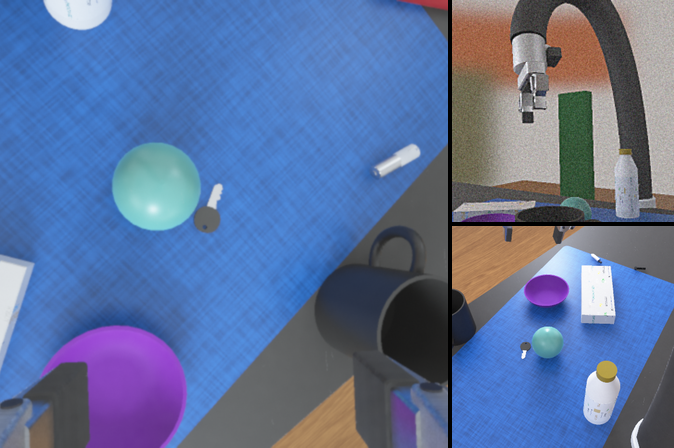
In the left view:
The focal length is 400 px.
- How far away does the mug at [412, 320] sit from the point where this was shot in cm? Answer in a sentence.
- Measured from the camera, the mug at [412, 320] is 37.2 cm away.
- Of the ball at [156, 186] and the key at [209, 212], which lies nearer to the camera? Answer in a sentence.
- Measured from the camera, the closer of the ball at [156, 186] and the key at [209, 212] is the ball.
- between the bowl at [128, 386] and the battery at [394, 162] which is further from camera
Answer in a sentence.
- Comparing the bowl at [128, 386] with the battery at [394, 162], the object at greater depth is the battery.
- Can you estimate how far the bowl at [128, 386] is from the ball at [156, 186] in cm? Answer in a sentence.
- The distance from the ball at [156, 186] to the bowl at [128, 386] is 17.2 cm.
